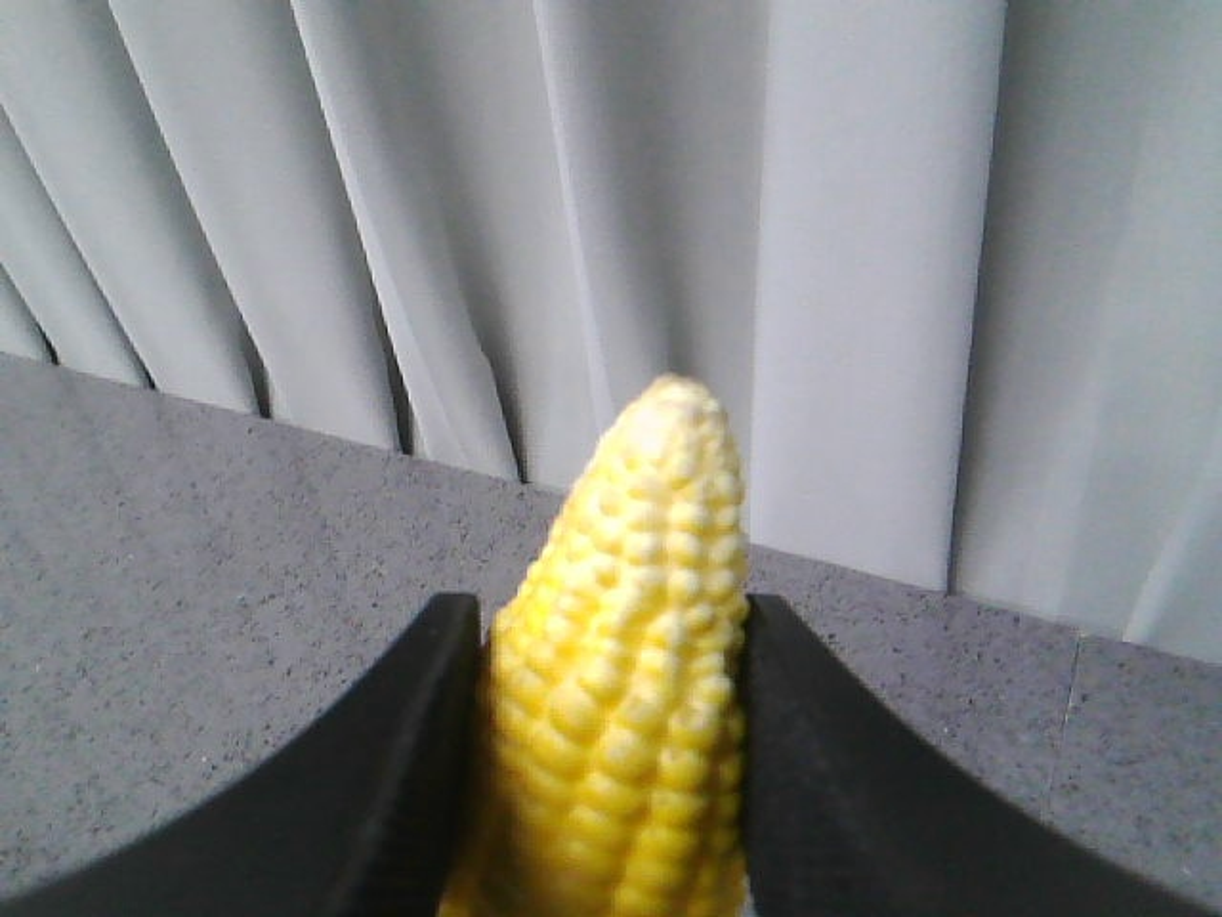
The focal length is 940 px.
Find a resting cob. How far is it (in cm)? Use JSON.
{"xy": [608, 744], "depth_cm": 9.3}
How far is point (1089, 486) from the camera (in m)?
0.403
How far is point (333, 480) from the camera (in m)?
0.596
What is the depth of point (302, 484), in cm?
59.7
